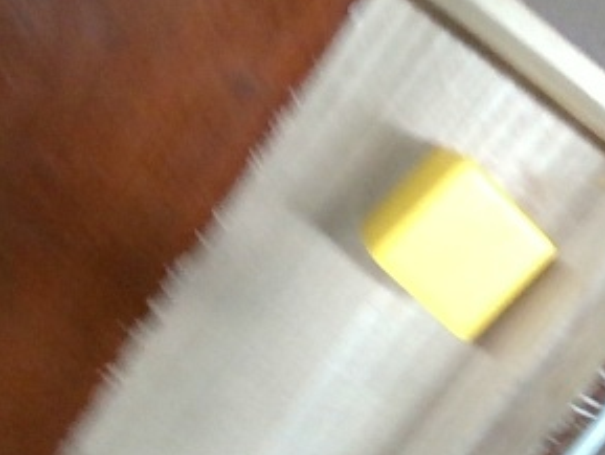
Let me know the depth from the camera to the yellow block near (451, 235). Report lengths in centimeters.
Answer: ~29.4 cm
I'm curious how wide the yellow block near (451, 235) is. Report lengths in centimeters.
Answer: ~6.1 cm
